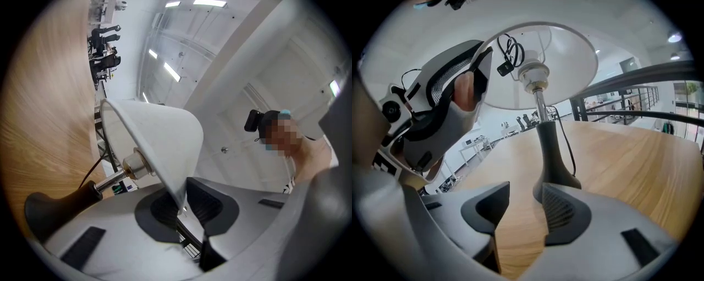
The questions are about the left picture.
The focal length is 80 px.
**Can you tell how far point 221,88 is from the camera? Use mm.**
1302 mm

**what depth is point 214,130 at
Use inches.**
114.9 in

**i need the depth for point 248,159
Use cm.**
221.5 cm

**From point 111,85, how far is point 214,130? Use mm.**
7858 mm

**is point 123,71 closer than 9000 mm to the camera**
yes

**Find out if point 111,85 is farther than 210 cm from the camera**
yes

